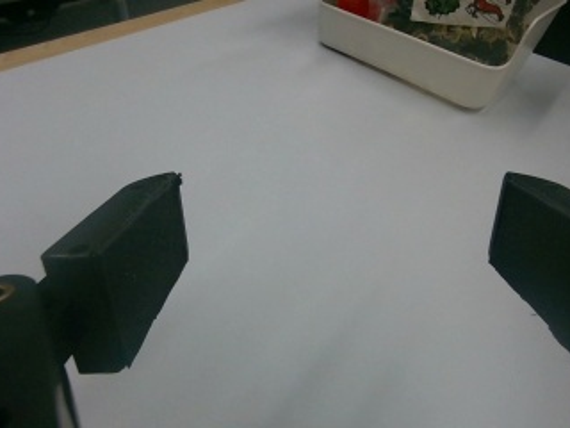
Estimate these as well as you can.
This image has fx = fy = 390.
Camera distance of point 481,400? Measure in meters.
The camera is 0.192 m from point 481,400.
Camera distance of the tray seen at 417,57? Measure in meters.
The camera is 0.379 m from the tray seen at 417,57.
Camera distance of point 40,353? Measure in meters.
The camera is 0.052 m from point 40,353.
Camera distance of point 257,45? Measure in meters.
The camera is 0.450 m from point 257,45.
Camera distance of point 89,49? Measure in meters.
The camera is 0.412 m from point 89,49.
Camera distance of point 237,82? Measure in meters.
The camera is 0.388 m from point 237,82.
